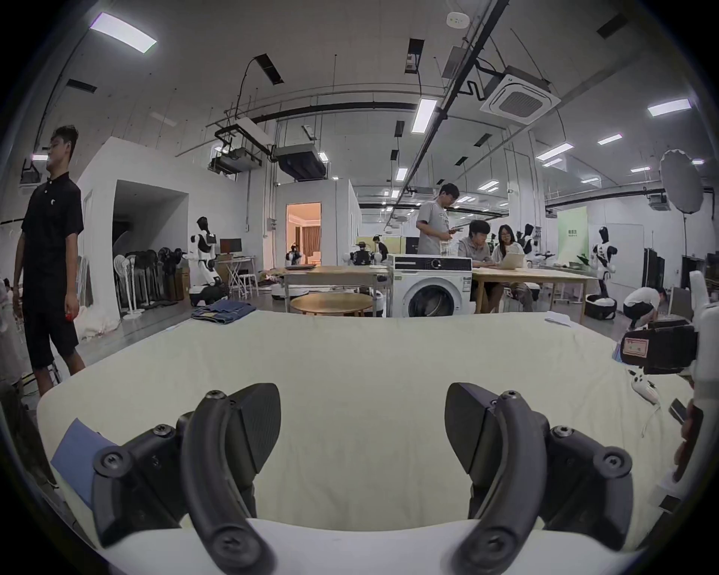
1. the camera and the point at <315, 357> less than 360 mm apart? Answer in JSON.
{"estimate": false}
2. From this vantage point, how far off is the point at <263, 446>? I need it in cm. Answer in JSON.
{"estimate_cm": 8.9}
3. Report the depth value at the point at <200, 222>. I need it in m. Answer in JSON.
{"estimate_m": 2.830}
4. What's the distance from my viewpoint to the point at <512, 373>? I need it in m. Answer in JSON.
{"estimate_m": 0.444}
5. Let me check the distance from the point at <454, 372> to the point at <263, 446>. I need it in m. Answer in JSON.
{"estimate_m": 0.519}
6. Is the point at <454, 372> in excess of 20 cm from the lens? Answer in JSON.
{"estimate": true}
